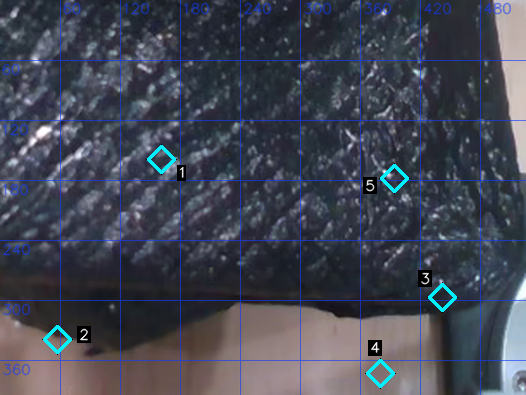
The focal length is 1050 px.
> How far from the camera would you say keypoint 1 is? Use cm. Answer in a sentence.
The distance from the camera to keypoint 1 is 23.9 cm.
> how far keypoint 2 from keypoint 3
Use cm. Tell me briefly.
Straight-line distance, keypoint 2 to keypoint 3: 12.5 cm.
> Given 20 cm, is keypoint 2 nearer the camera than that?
no
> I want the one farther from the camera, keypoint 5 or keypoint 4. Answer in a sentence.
Given keypoint 5 and keypoint 4, the farther one from the lens is keypoint 4.
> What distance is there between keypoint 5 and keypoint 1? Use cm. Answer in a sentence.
The vector from keypoint 5 to keypoint 1 has a length of 5.7 cm.
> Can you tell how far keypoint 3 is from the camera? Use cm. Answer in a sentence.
The estimated depth of keypoint 3 from the camera is 25.4 cm.
